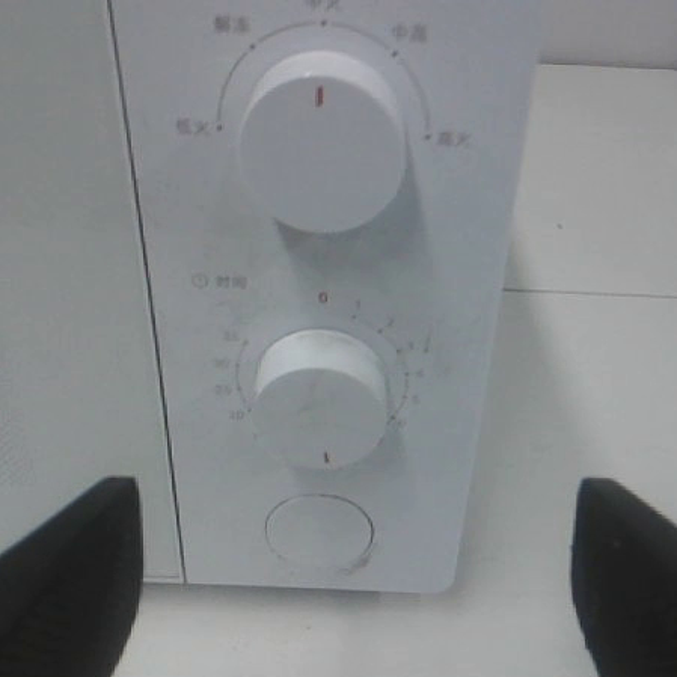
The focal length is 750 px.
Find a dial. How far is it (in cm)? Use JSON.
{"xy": [321, 143], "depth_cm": 16.5}
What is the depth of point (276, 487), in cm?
24.1
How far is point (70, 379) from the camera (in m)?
0.219
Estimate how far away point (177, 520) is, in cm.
25.2
